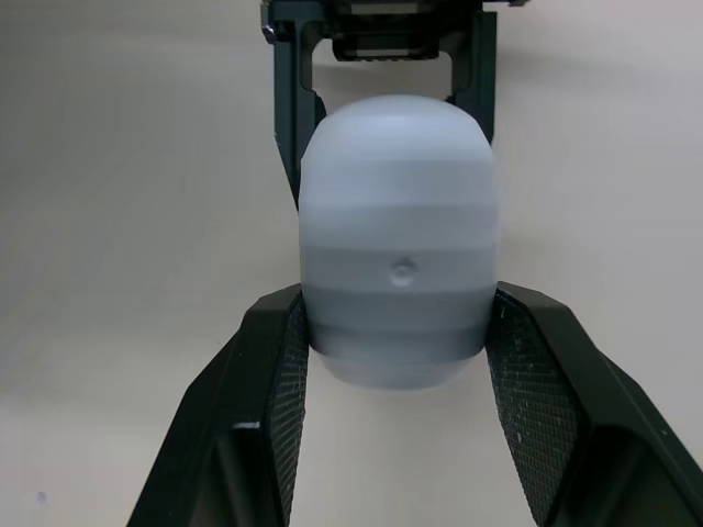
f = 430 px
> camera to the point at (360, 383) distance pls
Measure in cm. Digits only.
8.9
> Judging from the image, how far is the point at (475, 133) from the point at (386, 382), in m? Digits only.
0.053
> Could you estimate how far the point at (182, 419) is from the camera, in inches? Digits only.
2.4
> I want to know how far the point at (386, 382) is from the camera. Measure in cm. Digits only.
8.7
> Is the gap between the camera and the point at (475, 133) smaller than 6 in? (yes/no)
Yes.
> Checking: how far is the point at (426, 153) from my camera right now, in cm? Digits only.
7.8
